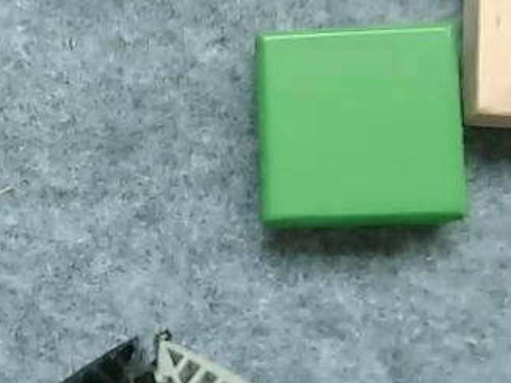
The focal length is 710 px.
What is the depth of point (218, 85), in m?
0.137
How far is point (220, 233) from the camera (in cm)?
13.5
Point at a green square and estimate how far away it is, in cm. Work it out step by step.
Location: (359, 126)
Opposite edges: (258, 132), (463, 122)
Size in pixels = √((463 − 258)² + (132 − 122)²) = 205 px
Real size ≈ 3.5 cm
Depth = focal length × real size / size in pixels = 710 × 3.5 / 205 = 12.1 cm
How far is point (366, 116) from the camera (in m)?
0.124
